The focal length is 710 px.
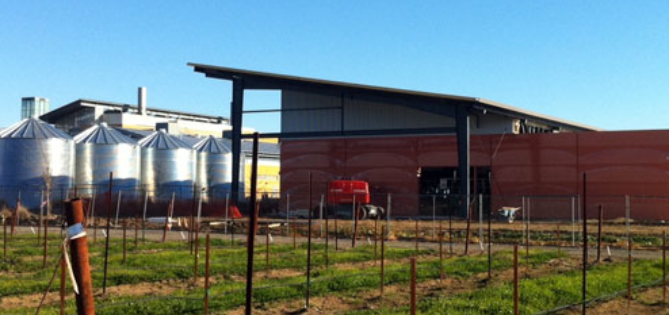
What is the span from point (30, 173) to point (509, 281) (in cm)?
4683

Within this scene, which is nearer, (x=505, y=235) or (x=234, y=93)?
(x=505, y=235)

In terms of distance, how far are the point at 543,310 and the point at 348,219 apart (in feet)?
114

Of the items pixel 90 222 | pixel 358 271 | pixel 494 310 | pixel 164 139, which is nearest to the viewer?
pixel 494 310

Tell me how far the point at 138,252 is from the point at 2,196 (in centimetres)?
3376

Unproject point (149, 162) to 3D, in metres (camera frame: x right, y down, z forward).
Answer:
(-16.50, 0.49, 64.67)

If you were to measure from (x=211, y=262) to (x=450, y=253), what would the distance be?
8.74 meters

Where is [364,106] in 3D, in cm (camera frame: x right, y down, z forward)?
(240, -404, 5602)

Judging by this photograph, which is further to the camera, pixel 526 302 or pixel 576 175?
pixel 576 175

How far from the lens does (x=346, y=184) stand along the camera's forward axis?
4937 cm

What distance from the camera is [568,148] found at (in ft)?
157

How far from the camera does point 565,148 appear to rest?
4797cm

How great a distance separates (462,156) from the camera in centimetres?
4890

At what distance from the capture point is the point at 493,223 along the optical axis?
4372 cm

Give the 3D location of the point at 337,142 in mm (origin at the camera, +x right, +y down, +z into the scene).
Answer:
(280, -1179, 56584)

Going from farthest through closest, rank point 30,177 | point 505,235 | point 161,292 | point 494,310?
point 30,177 → point 505,235 → point 161,292 → point 494,310

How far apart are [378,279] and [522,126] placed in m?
38.9

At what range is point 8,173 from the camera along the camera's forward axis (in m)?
54.9

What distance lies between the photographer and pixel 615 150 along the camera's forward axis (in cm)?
4644

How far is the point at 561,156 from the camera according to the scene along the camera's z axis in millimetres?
48006

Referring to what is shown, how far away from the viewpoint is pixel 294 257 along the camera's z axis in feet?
73.2

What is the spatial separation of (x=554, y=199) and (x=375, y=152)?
14343 millimetres

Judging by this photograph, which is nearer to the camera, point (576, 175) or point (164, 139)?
point (576, 175)
